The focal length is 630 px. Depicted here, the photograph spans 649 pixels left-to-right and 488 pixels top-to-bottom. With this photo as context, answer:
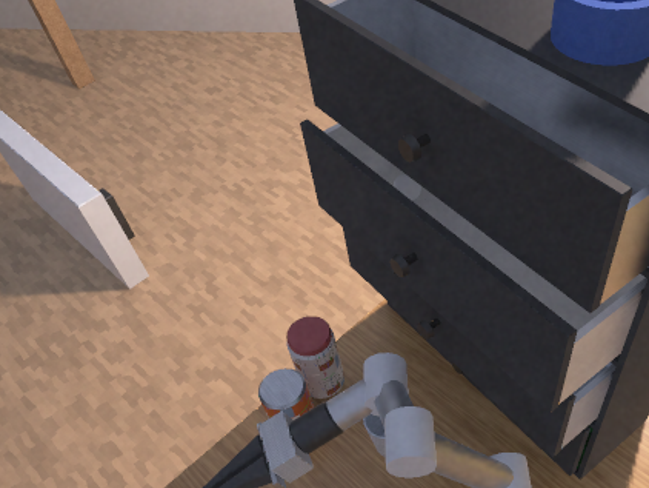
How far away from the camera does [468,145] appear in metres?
0.584

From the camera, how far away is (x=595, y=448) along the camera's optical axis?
824 millimetres

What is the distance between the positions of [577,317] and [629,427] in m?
0.292

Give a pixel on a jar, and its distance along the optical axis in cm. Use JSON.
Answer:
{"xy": [316, 356], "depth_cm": 97.6}

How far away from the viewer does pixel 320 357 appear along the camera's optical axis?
3.207 ft

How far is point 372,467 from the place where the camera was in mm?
959

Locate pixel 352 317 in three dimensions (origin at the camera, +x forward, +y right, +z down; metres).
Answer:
(2.167, 0.099, 0.255)

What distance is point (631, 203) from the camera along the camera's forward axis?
47.5 cm

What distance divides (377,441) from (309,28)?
22.16 inches

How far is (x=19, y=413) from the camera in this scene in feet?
6.946

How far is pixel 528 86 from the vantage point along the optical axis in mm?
709

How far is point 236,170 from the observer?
9.297ft

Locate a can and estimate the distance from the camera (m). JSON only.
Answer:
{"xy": [285, 393], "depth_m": 0.955}

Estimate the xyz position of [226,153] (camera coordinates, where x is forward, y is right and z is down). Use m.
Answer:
(2.927, -0.419, -0.387)
